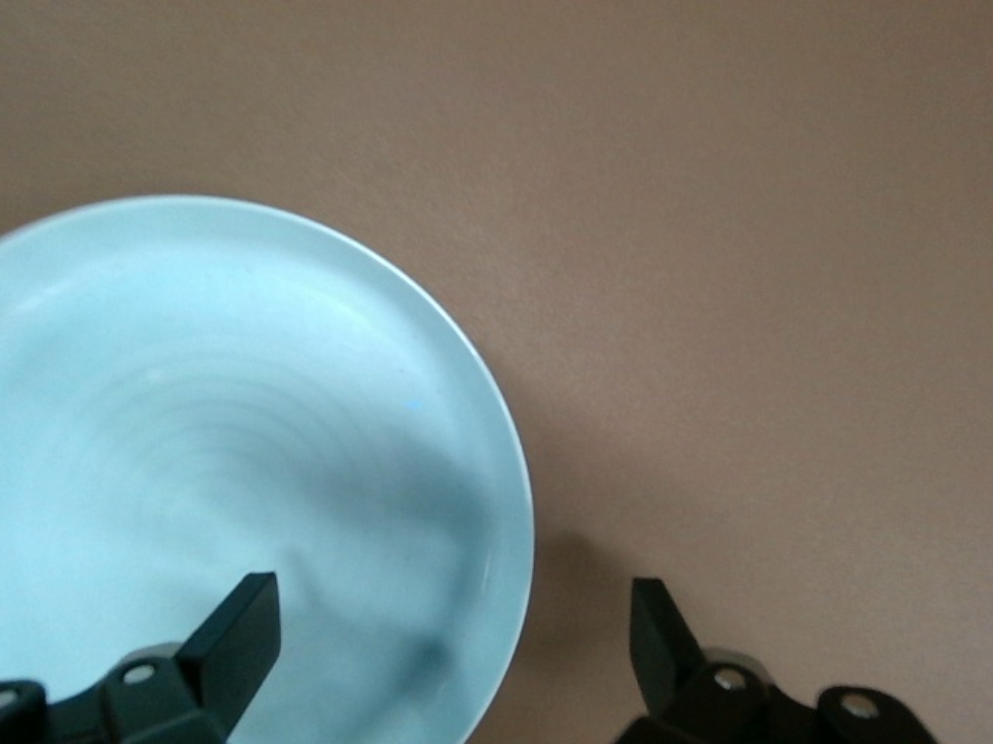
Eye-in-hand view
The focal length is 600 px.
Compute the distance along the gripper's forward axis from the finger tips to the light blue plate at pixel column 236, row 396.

2.0 cm

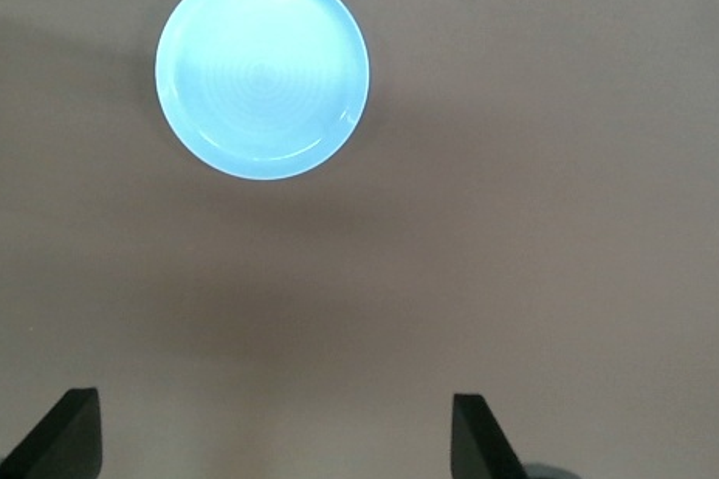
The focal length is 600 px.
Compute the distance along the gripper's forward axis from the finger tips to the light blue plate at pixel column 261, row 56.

38.8 cm

